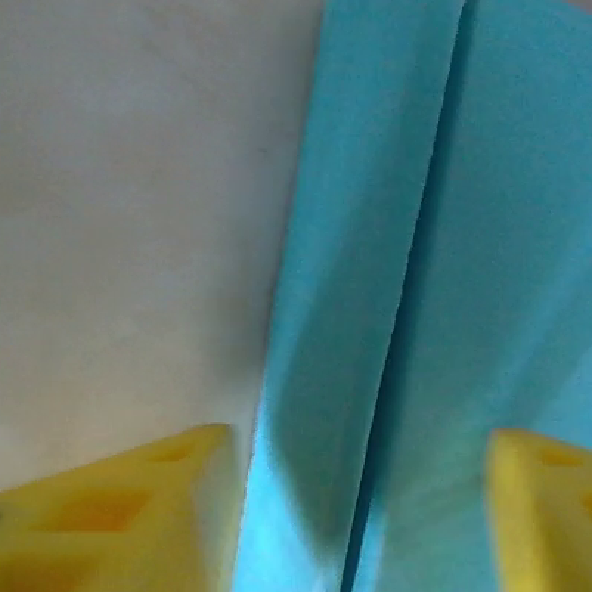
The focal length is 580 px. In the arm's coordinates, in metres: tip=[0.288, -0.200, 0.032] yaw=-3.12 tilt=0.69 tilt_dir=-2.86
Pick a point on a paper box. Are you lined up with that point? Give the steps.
Paper box: at (560, 254)
Going straight down, the gripper lands at: (362, 456)
Gap right in the image ≈ 0.036 m
Gap up in the image ≈ 0.030 m
Image right, in the arm's axes = (cos(yaw), sin(yaw)) = (cos(-3.12), sin(-3.12)) = (-1.000, -0.022)
Image up, in the arm's axes = (-sin(yaw), cos(yaw)) = (0.022, -1.000)
Move = gap right × image right + gap up × image up = 0.036 × (-1.000, -0.022) + 0.030 × (0.022, -1.000) = (-0.035, -0.031) m
Goal = tip + move = (0.288, -0.200) + (-0.035, -0.031) = (0.253, -0.231) m
Length of the move = √((-0.035)² + (-0.031)²) = 0.047 m
Lined up (within 0.02 m)? 0.047 ≥ 0.02, so no
